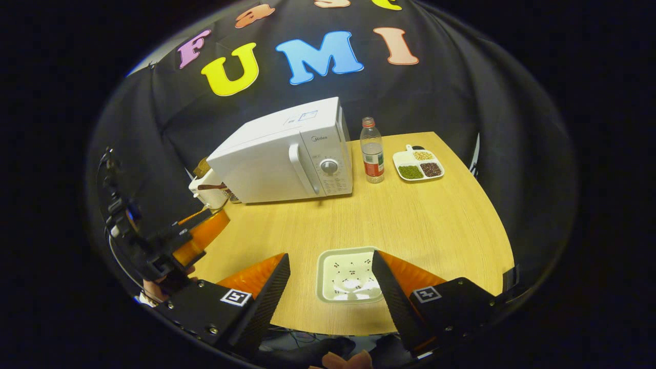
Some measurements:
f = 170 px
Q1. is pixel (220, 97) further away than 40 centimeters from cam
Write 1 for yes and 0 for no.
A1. 1

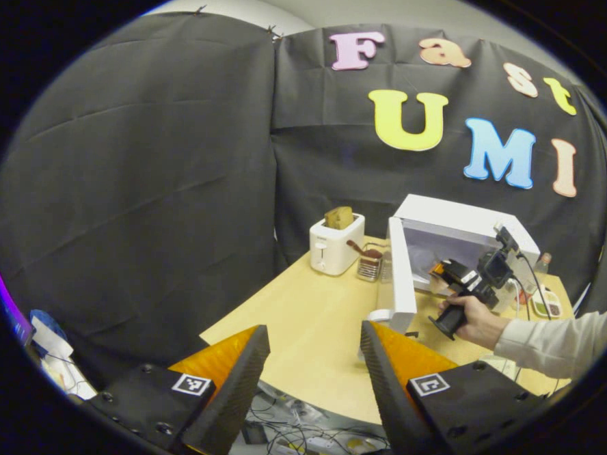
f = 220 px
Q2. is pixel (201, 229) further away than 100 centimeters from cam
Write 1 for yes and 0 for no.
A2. 0

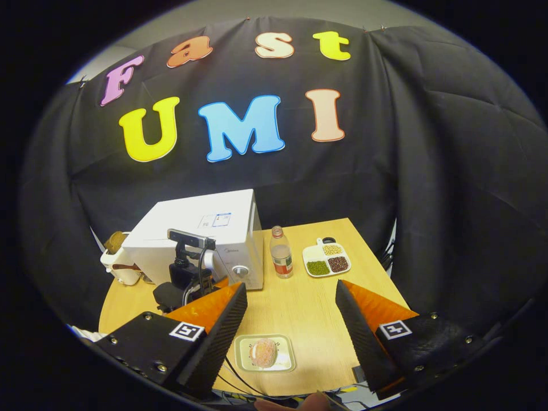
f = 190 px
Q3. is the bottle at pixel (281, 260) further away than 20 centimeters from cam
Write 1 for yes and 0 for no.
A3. 1

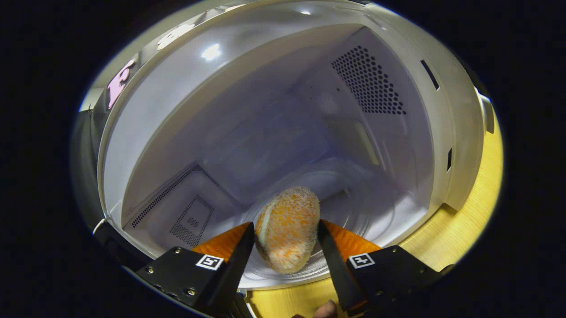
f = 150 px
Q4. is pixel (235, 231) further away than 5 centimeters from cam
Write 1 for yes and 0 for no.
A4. 1

